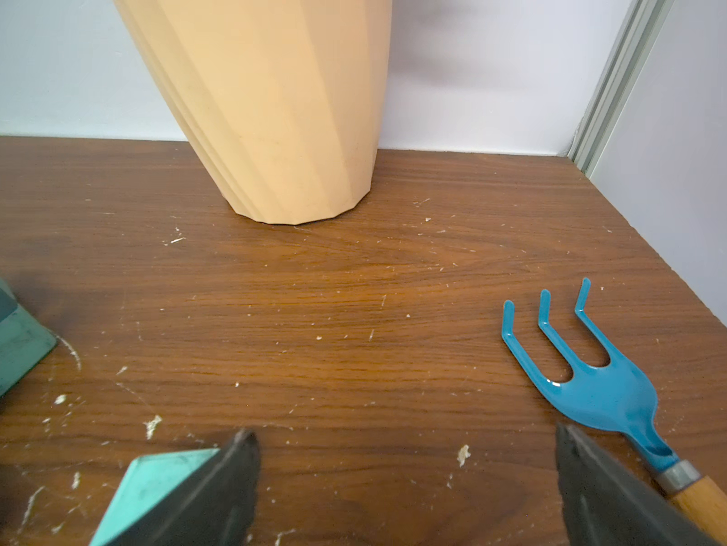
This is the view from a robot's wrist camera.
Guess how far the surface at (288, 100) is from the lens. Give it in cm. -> 21.2 cm.
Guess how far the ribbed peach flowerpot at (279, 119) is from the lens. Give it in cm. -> 21.9 cm.
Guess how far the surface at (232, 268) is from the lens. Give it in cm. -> 26.6 cm.
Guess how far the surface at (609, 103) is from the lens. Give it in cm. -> 39.7 cm.
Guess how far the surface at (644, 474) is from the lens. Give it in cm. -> 15.0 cm.
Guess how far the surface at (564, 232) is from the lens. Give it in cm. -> 30.4 cm.
